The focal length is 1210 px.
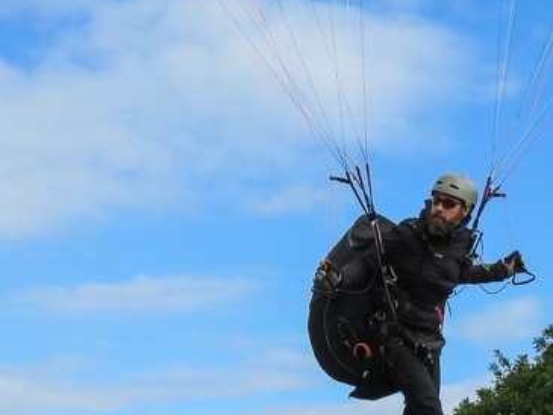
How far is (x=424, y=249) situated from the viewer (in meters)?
11.3

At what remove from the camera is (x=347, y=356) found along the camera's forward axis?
1149 centimetres

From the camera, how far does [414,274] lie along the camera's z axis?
11279mm

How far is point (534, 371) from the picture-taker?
71.8 feet

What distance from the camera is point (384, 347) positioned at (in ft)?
37.1

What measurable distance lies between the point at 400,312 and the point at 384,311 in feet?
0.51

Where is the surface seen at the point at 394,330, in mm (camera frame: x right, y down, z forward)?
(1101, 1153, 11220)

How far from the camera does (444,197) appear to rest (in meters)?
11.2

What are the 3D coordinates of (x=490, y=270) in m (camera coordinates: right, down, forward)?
(2.08, 0.62, 11.62)

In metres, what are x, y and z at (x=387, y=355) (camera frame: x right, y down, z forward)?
(1.04, 1.39, 11.30)

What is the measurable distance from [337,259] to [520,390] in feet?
37.2

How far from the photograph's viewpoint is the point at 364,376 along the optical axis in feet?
37.8

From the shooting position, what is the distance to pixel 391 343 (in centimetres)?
1122

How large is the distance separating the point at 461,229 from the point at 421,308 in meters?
0.84

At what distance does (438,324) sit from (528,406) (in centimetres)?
992

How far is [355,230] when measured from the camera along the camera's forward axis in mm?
11184
